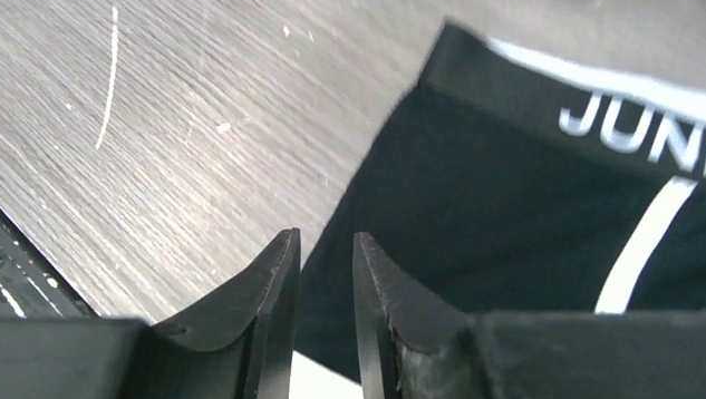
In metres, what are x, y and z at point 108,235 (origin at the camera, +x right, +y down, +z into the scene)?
(-0.126, 0.019, 0.244)

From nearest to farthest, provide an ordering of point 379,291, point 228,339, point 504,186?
point 228,339 → point 379,291 → point 504,186

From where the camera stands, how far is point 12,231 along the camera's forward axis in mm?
253

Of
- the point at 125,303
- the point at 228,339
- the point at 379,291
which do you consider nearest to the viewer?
the point at 228,339

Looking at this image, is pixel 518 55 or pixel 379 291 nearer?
pixel 379 291

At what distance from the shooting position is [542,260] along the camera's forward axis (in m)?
0.204

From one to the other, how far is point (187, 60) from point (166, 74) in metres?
0.013

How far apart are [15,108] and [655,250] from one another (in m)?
0.326

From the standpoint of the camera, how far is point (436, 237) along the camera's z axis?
0.699 feet

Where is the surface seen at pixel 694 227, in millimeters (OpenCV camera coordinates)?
(136, 11, 197)

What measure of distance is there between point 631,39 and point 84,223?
27.7cm

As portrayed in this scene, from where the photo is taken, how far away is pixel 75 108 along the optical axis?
0.833 feet

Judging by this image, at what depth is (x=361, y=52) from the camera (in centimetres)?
23.1

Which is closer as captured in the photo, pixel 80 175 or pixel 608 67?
pixel 608 67

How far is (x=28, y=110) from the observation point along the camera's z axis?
259 millimetres

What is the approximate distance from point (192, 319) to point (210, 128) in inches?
6.91

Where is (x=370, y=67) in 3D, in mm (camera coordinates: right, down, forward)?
(8, -63, 229)

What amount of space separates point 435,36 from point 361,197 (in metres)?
0.084

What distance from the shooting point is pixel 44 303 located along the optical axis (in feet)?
0.805

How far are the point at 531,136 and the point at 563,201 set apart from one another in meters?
0.031

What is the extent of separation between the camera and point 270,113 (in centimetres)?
23.5

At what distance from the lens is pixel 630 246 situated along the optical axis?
0.200 meters

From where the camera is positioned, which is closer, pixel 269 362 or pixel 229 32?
pixel 269 362
